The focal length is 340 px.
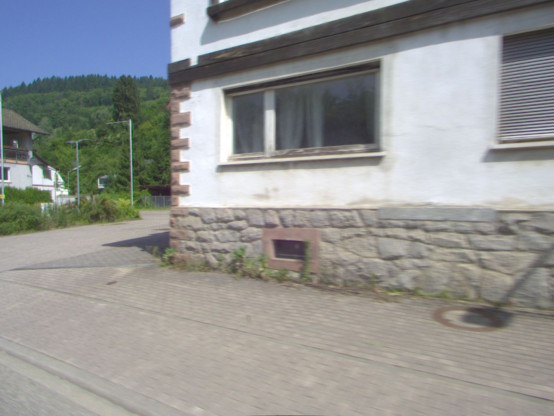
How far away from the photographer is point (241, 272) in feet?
20.2

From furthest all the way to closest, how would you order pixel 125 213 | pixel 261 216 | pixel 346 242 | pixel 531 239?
1. pixel 125 213
2. pixel 261 216
3. pixel 346 242
4. pixel 531 239

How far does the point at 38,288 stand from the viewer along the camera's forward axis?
6359 millimetres

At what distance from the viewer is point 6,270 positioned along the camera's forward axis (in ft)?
26.5

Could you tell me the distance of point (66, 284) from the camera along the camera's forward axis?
644 centimetres

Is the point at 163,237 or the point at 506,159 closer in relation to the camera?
the point at 506,159

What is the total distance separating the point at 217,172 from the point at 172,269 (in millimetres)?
2059

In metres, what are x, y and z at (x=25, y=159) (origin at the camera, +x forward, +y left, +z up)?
(34.02, 24.61, 4.51)

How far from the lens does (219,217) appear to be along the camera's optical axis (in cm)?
645

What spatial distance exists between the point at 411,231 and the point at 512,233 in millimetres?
1205

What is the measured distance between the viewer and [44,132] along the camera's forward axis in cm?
3482

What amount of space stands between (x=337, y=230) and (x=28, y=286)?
19.3 feet

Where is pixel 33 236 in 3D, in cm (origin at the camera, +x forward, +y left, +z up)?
(1494, 1050, -121)

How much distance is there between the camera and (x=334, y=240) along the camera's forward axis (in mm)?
5325

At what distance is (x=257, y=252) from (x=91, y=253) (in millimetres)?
6244

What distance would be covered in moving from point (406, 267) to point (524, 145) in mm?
2084

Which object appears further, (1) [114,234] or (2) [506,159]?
(1) [114,234]

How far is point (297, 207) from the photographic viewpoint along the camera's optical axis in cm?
575

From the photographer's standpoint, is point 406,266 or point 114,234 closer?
point 406,266

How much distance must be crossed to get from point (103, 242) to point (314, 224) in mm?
9017

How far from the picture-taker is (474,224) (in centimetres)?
441

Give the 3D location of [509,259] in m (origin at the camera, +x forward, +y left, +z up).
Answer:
(4.19, -2.92, -0.62)

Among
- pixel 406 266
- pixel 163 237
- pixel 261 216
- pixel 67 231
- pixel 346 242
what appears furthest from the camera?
pixel 67 231
